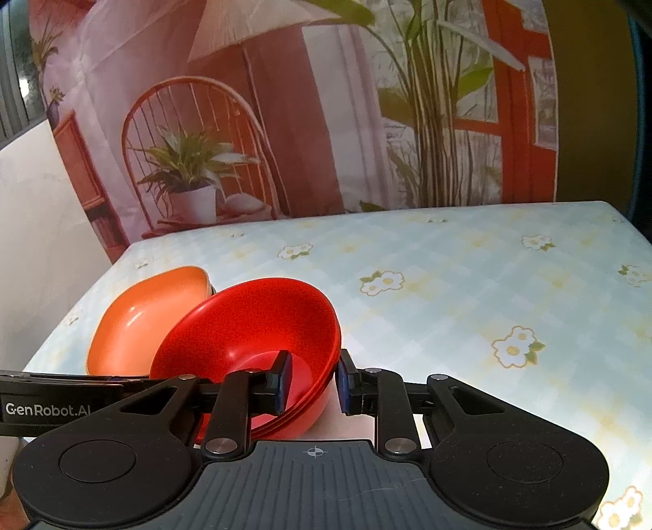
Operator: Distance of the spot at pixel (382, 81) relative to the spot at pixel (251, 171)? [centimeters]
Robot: approximately 29.5 cm
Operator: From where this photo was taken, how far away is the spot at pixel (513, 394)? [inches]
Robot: approximately 6.6 in
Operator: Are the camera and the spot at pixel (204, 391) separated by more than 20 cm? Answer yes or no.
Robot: no
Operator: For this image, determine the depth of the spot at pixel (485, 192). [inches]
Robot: approximately 16.5 in
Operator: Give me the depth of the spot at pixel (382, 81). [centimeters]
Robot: approximately 37.5 cm
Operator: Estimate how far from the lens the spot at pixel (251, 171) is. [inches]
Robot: approximately 21.5 in
